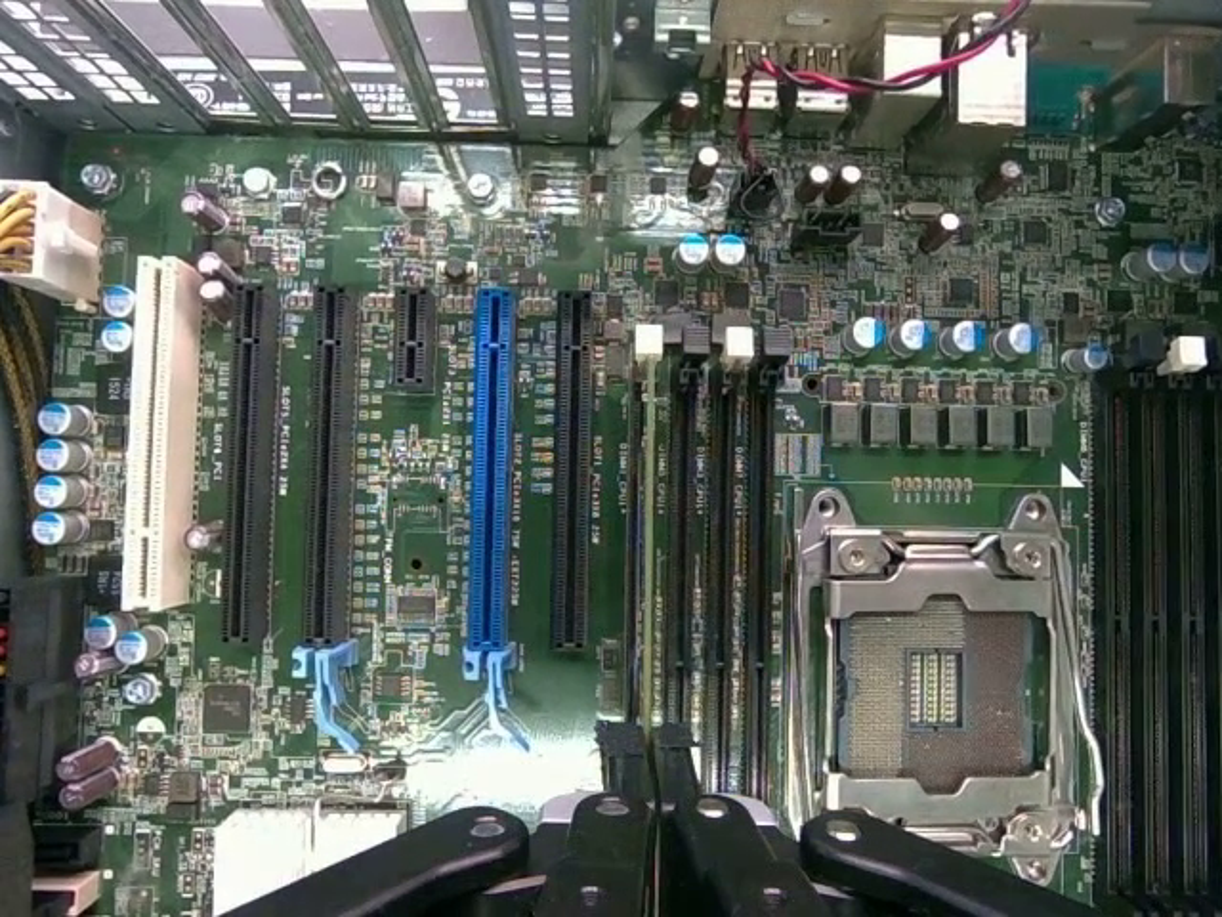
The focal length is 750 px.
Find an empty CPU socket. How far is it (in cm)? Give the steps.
Position in the image: (934, 667)
Edge pixels: (937, 598), (937, 791)
Span in the image = 791 - 598 = 193 px
Actual span ≈ 5.0 cm
Distance = focal length × actual span / span in the image = 750 × 5.0 / 193 = 19.4 cm
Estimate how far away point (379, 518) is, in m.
0.20
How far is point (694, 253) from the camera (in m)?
0.19
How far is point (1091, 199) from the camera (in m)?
0.20
